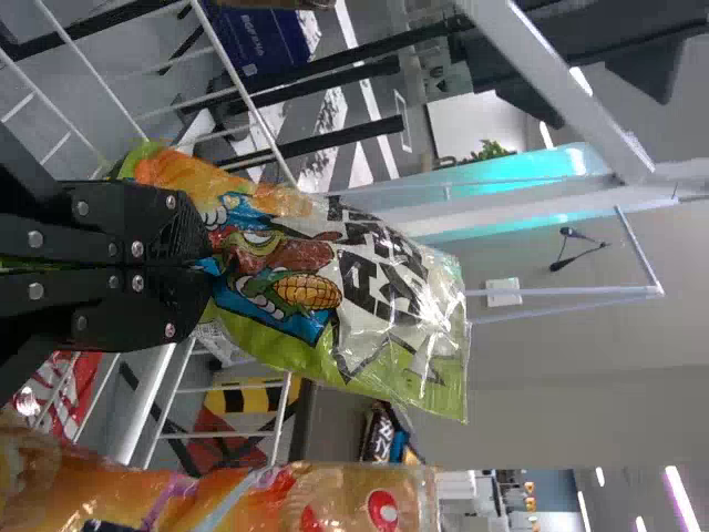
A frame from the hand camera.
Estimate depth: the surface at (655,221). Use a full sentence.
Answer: Looking through the camera, the surface at (655,221) is about 1.57 metres away.
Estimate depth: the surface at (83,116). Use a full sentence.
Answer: Looking through the camera, the surface at (83,116) is about 1.41 metres away.
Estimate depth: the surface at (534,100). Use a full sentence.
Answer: Looking through the camera, the surface at (534,100) is about 1.53 metres away.
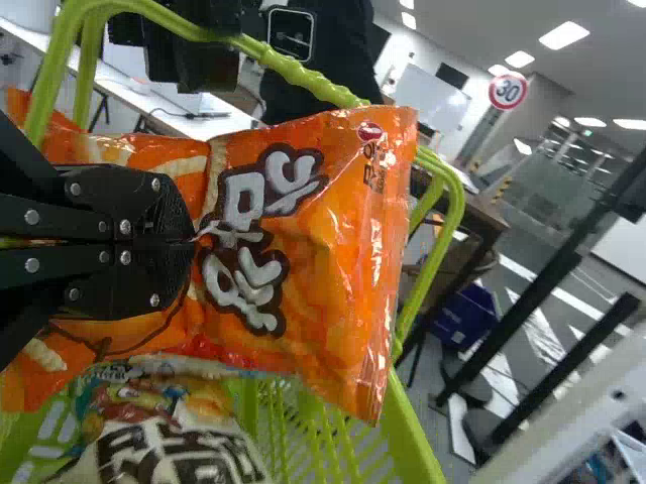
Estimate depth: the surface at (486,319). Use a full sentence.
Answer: Looking through the camera, the surface at (486,319) is about 2.26 metres away.
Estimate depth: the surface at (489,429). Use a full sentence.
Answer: Looking through the camera, the surface at (489,429) is about 1.84 metres away.
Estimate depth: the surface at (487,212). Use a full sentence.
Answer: Looking through the camera, the surface at (487,212) is about 1.01 metres away.
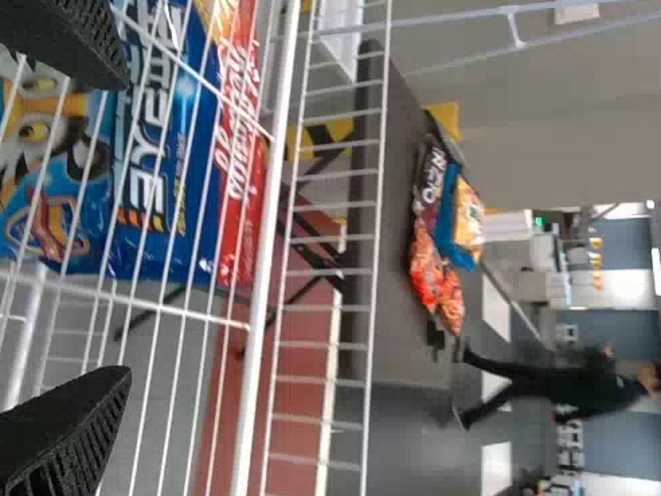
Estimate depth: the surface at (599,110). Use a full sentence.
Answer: Looking through the camera, the surface at (599,110) is about 1.49 metres away.
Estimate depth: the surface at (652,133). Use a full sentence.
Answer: Looking through the camera, the surface at (652,133) is about 1.58 metres away.
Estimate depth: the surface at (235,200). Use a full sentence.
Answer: Looking through the camera, the surface at (235,200) is about 0.43 metres away.
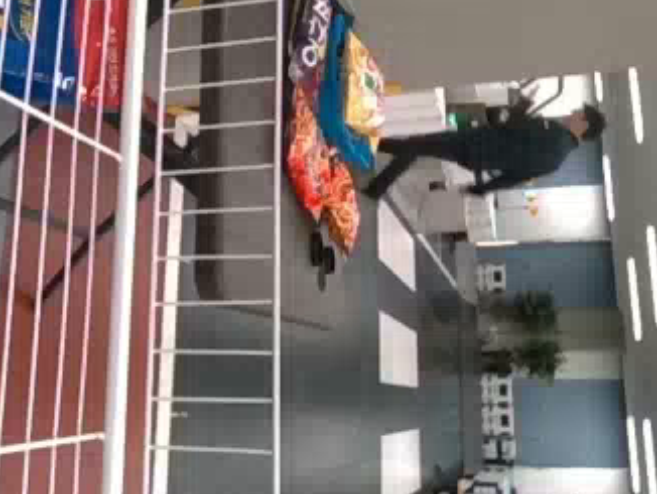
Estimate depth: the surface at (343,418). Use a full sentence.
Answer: Looking through the camera, the surface at (343,418) is about 4.99 metres away.
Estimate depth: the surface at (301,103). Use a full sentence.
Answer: Looking through the camera, the surface at (301,103) is about 1.43 metres away.
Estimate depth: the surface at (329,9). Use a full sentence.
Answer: Looking through the camera, the surface at (329,9) is about 1.53 metres away.
